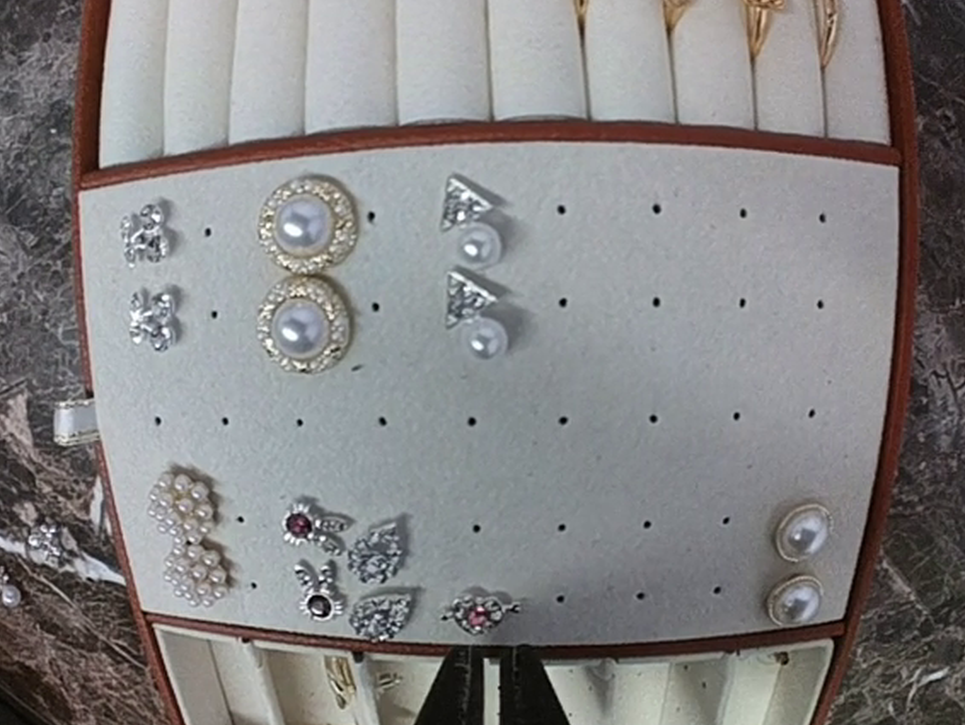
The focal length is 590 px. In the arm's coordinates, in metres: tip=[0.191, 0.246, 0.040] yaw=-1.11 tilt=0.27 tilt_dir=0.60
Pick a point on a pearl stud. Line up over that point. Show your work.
Pearl stud: pixel (802, 534)
Spot straight below the gripper: (492, 650)
Error right in the image ≈ 0.055 m
Error up in the image ≈ 0.023 m
Image right, in the arm's axes = (cos(yaw), sin(yaw)) = (cos(-1.11), sin(-1.11)) = (0.445, -0.896)
Image up, in the arm's axes = (-sin(yaw), cos(yaw)) = (0.896, 0.445)
Move = error right · image right + error up · image up = 0.055 · (0.445, -0.896) + 0.023 · (0.896, 0.445) = (0.045, -0.039) m
Goal = tip + move = (0.191, 0.246) + (0.045, -0.039) = (0.236, 0.207) m
Distance to move = √(0.045² + (-0.039)²) = 0.060 m
Lined up before moving (within 0.02 m)? 0.060 ≥ 0.02, so no
